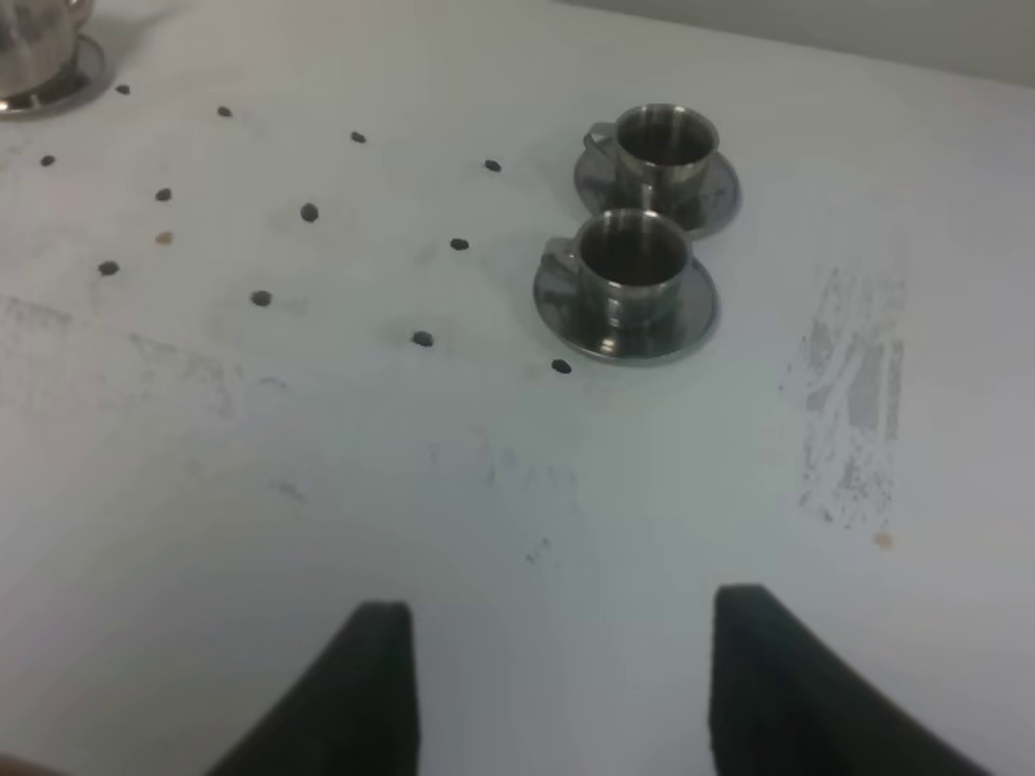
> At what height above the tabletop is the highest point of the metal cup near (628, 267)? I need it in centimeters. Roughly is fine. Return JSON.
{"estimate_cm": 4}
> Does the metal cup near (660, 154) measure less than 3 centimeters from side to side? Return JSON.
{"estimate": false}
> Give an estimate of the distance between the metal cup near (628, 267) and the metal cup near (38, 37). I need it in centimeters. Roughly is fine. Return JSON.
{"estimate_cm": 39}
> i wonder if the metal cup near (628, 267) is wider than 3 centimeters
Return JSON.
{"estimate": true}
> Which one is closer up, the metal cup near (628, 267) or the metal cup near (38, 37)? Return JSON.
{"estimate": "metal cup near (628, 267)"}
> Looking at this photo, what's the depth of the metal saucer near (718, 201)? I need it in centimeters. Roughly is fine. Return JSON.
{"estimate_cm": 58}
